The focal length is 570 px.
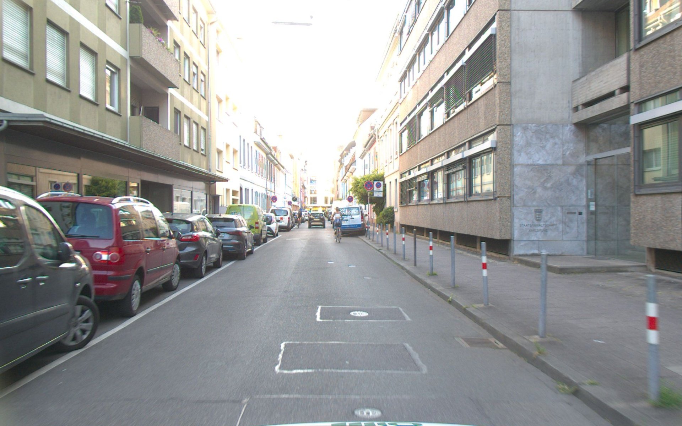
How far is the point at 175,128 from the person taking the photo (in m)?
25.8

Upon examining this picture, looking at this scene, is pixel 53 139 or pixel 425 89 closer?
pixel 53 139

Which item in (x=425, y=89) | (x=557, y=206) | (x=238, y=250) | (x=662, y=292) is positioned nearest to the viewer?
(x=662, y=292)

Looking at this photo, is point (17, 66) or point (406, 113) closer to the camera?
point (17, 66)

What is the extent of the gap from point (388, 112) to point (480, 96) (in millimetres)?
26099

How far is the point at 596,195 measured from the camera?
51.2 ft

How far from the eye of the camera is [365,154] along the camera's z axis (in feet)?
220

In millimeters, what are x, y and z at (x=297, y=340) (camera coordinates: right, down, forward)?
(-601, 1533, 7053)

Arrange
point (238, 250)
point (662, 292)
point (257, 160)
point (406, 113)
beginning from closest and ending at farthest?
1. point (662, 292)
2. point (238, 250)
3. point (406, 113)
4. point (257, 160)

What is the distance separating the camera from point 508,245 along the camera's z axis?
16527 mm

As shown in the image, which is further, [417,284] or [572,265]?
[572,265]

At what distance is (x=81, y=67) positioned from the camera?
1580cm

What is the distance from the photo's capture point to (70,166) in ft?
48.6

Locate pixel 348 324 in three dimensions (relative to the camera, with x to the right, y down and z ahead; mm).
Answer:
(36, 1550, 8134)

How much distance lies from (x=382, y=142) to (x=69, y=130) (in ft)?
125

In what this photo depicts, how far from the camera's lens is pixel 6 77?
12.0m

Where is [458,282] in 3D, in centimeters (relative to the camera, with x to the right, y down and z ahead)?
(238, 147, 1214)

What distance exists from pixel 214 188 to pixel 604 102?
23751mm

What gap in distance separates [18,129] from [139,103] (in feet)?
42.7

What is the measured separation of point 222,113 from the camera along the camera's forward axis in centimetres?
3570

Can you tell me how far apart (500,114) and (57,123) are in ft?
38.2

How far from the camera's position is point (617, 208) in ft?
52.5

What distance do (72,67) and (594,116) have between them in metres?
13.6
